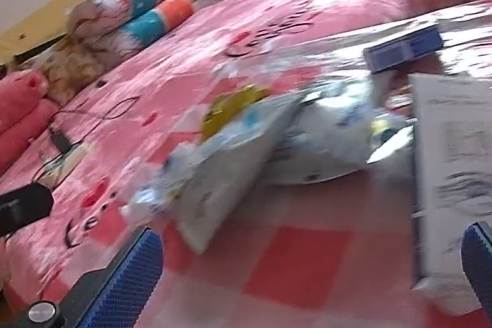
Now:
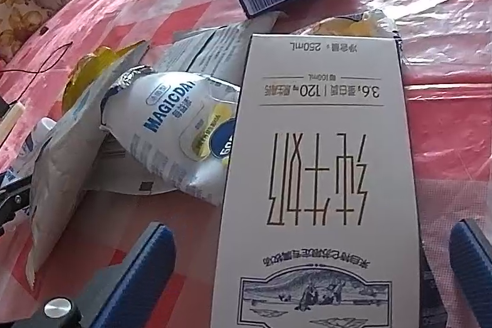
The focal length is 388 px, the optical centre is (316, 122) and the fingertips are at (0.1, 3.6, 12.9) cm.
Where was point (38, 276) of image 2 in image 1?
[201, 254]
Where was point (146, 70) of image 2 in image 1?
[324, 93]
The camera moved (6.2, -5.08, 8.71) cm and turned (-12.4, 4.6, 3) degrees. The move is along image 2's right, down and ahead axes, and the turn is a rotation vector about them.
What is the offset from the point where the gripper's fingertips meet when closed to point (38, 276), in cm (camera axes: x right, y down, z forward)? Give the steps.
Match in image 1: (201, 254)
Lens distortion: too large to triangulate
Depth by eye ≈ 18.5 cm
Right of the camera ≈ -17.7 cm
Down from the camera ≈ 9.8 cm
From the fingertips = (right, down, depth) - fingertips = (-17.7, 9.8, 18.5) - (0.1, 3.6, 12.9) = (-17.8, 6.2, 5.6) cm
Between the fingers? no
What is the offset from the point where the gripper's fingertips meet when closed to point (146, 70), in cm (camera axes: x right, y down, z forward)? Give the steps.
Match in image 1: (324, 93)
Lens distortion: too large to triangulate
Depth by eye ≈ 16.7 cm
Right of the camera ≈ -7.9 cm
Down from the camera ≈ -2.4 cm
From the fingertips = (right, down, depth) - fingertips = (-7.9, -2.4, 16.7) - (0.1, 3.6, 12.9) = (-8.0, -6.0, 3.8) cm
Between the fingers? no
